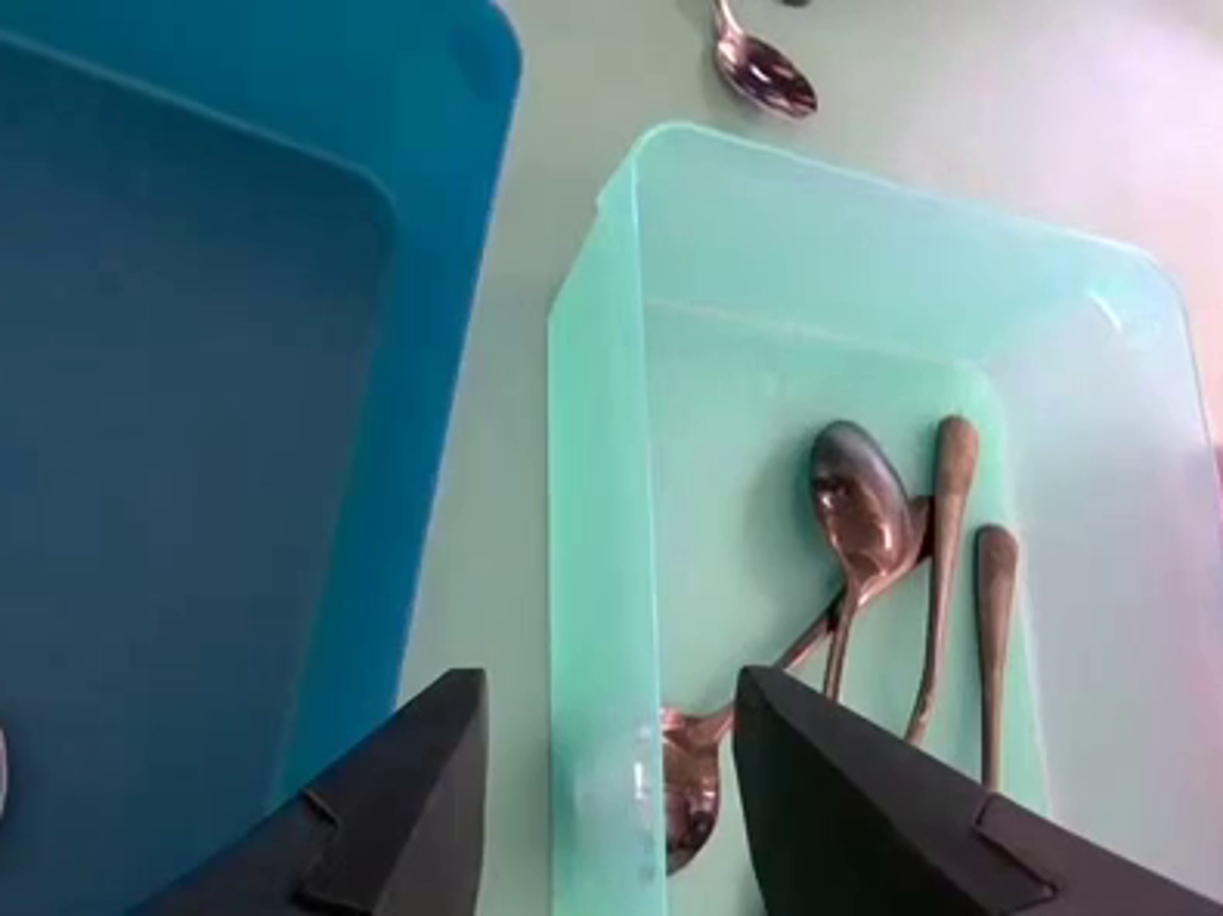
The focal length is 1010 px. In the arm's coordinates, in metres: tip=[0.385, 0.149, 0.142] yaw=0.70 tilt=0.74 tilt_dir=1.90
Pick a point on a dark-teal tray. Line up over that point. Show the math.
Dark-teal tray: at (143, 369)
Where the gripper would land: (393, 815)
Offset right in the picture ≈ -0.068 m
Offset up in the picture ≈ 0.101 m
Picture right, in the arm's axes = (cos(yaw), sin(yaw)) = (cos(0.70), sin(0.70)) = (0.765, 0.644)
Picture up, in the arm's axes = (-sin(yaw), cos(yaw)) = (-0.644, 0.765)
Move = offset right × picture right + offset up × picture up = -0.068 × (0.765, 0.644) + 0.101 × (-0.644, 0.765) = (-0.117, 0.033) m
Target = tip + move = (0.385, 0.149) + (-0.117, 0.033) = (0.268, 0.182) m
Length of the move = √((-0.117)² + 0.033²) = 0.122 m
Lined up to begin with (within 0.02 m)? 0.122 ≥ 0.02, so no
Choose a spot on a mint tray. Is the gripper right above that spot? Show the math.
Mint tray: at (914, 311)
Where the gripper would land: (393, 815)
Offset right in the picture ≈ 0.153 m
Offset up in the picture ≈ 0.156 m
Picture right, in the arm's axes = (cos(yaw), sin(yaw)) = (cos(0.70), sin(0.70)) = (0.765, 0.644)
Picture up, in the arm's axes = (-sin(yaw), cos(yaw)) = (-0.644, 0.765)
Move = offset right × picture right + offset up × picture up = 0.153 × (0.765, 0.644) + 0.156 × (-0.644, 0.765) = (0.017, 0.218) m
Target = tip + move = (0.385, 0.149) + (0.017, 0.218) = (0.402, 0.367) m
Length of the move = √(0.017² + 0.218²) = 0.219 m
Lined up (within 0.02 m)? 0.219 ≥ 0.02, so no
